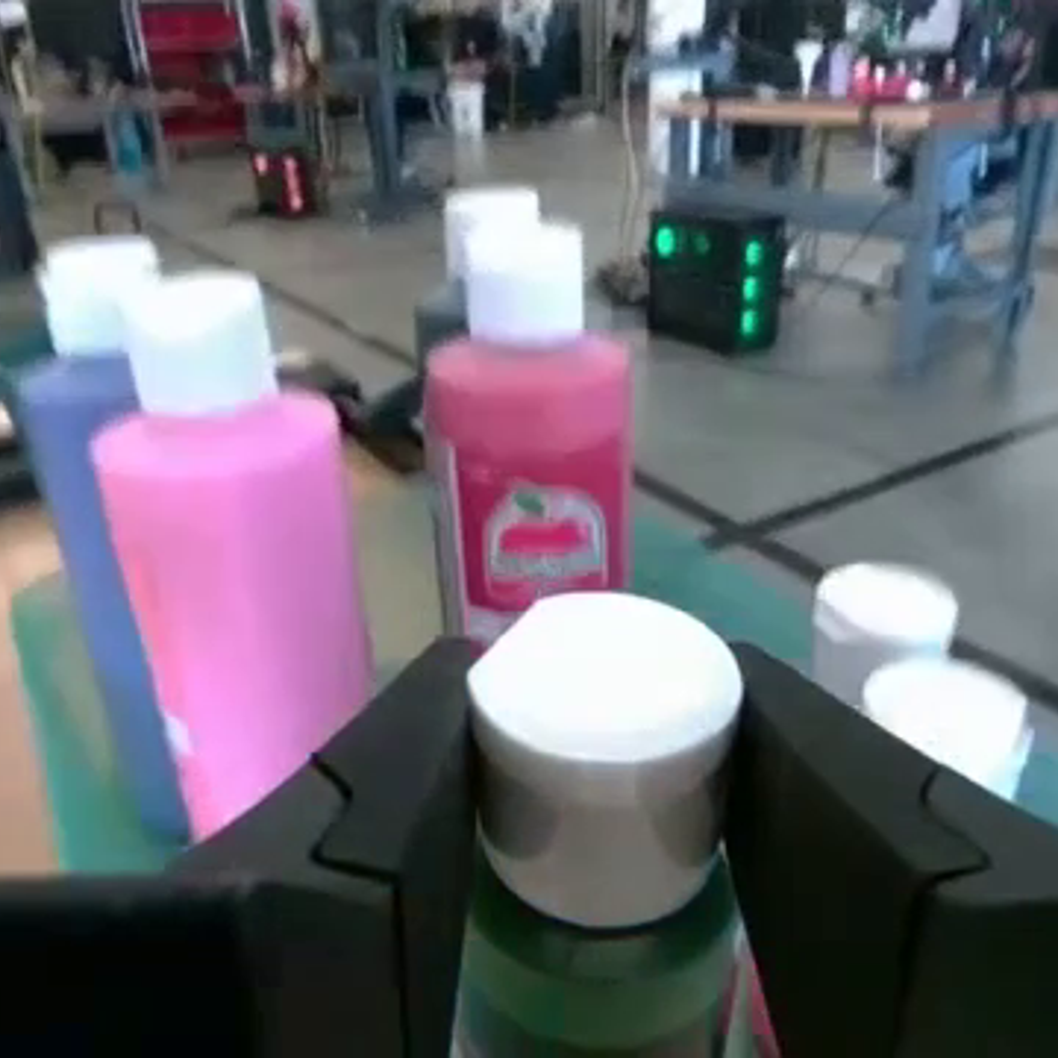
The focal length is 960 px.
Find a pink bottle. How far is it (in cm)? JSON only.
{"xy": [257, 592], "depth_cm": 18.5}
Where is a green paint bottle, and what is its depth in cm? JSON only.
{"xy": [592, 941], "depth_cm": 9.3}
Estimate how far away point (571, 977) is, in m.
0.093
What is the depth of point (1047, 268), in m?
4.337
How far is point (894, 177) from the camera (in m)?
3.298
